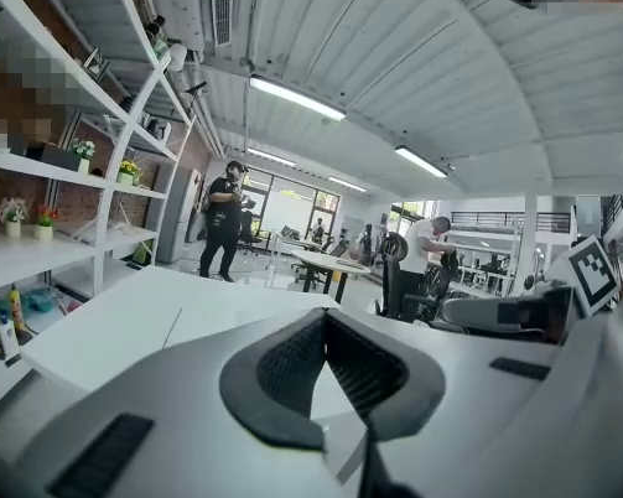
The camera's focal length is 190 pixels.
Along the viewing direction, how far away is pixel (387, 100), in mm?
1806 millimeters

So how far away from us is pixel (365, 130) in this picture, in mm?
2305 millimeters

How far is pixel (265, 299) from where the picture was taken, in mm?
702 millimeters

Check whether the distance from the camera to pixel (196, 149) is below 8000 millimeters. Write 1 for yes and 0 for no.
1

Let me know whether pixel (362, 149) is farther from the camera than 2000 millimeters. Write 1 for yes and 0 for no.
1

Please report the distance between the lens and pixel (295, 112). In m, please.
2.552 meters

